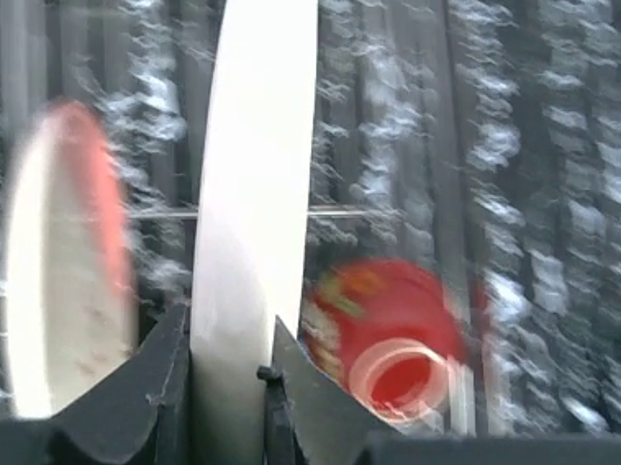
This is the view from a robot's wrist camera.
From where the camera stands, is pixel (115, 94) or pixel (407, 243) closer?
Pixel (115, 94)

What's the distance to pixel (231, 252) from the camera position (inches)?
4.4 in

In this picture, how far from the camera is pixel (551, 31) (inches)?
26.0 in

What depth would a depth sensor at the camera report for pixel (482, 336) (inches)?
23.1 in

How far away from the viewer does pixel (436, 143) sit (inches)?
23.1 in

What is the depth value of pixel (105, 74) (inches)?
18.3 in

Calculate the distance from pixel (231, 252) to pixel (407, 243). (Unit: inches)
18.1 in

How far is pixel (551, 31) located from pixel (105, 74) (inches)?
17.5 in

